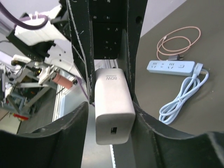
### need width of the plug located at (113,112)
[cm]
I'd say 3.0 centimeters.

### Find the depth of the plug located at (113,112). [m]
Somewhere near 0.102 meters.

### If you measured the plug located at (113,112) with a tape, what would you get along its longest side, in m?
About 0.073 meters, I think.

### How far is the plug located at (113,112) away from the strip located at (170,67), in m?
Around 0.442 meters.

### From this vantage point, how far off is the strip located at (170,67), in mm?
Its depth is about 484 millimeters.

